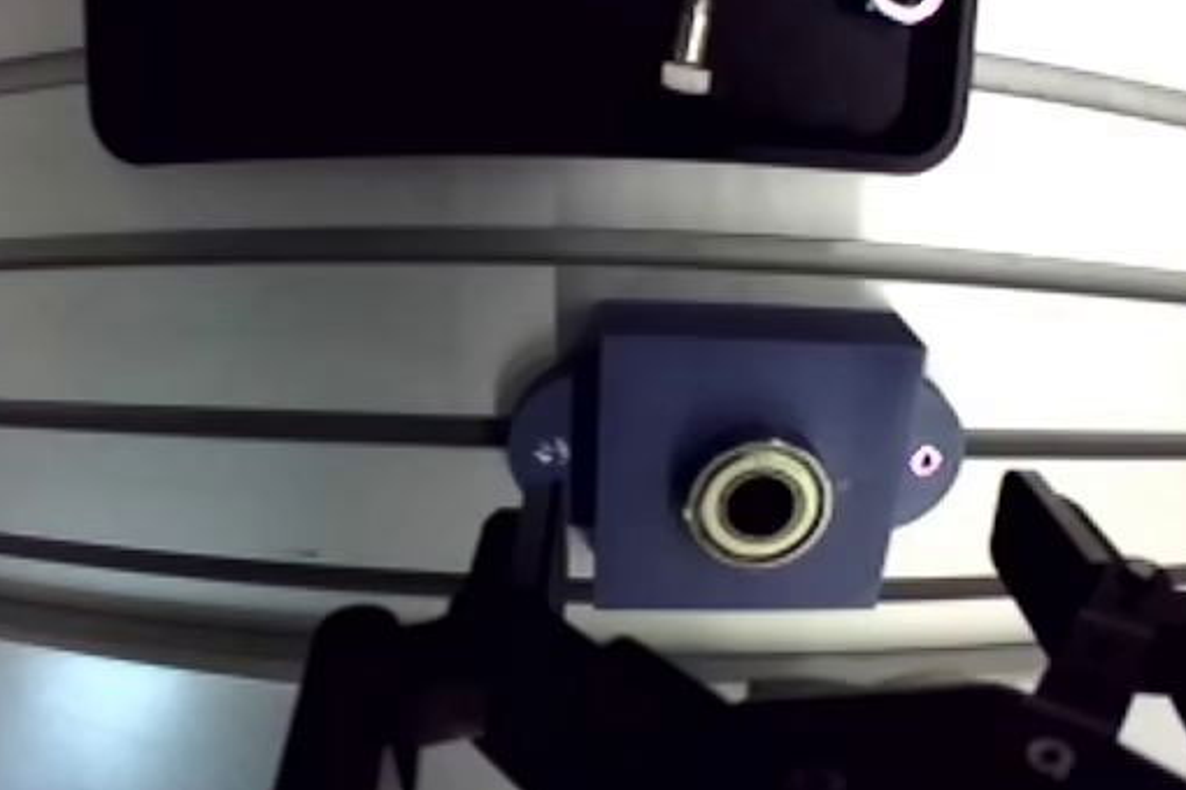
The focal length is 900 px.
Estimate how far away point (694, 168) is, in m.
0.202
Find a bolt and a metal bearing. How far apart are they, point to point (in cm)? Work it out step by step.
Bolt: pixel (684, 73), depth ≈ 17.2 cm
Metal bearing: pixel (761, 496), depth ≈ 20.5 cm
Difference in the image plane ≈ 9.0 cm
Depth difference = 20.5 - 17.2 = 3.3 cm
Total distance = sqrt(difference in the image plane^2 + depth difference^2) = sqrt(9.0^2 + 3.3^2) = 9.6 cm
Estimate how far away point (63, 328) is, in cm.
21.3
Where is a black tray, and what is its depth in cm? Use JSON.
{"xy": [294, 52], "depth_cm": 17.6}
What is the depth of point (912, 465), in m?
0.226
